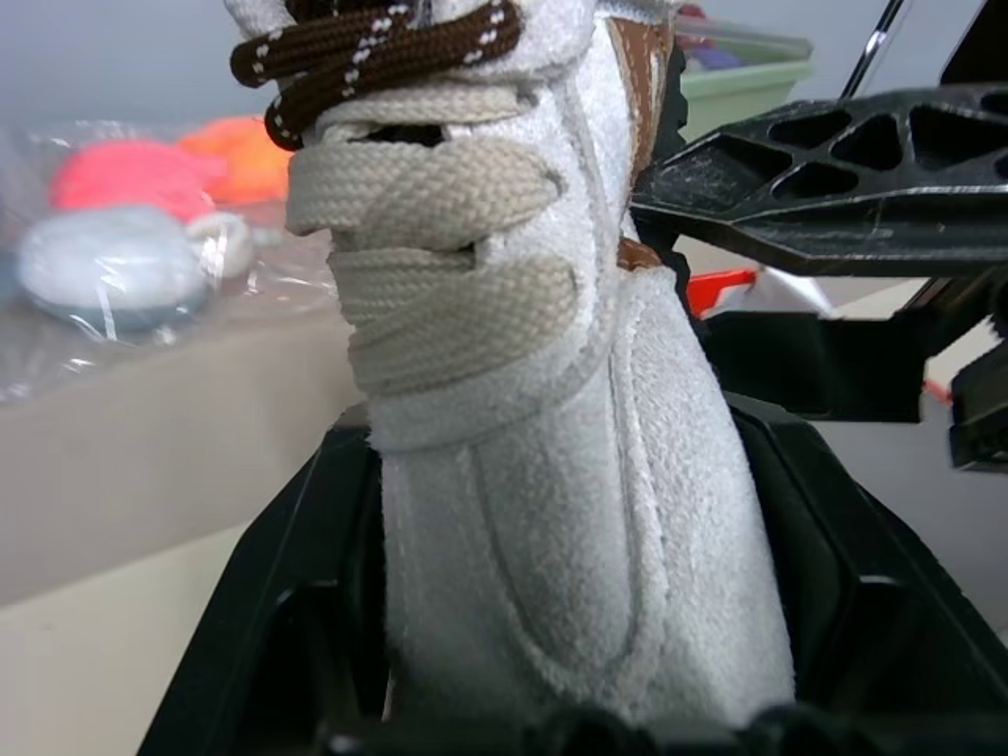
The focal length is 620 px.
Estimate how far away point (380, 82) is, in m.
0.059
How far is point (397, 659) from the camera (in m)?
0.063
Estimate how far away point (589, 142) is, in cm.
6.5
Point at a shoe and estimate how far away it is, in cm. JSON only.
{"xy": [537, 471], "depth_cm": 5.6}
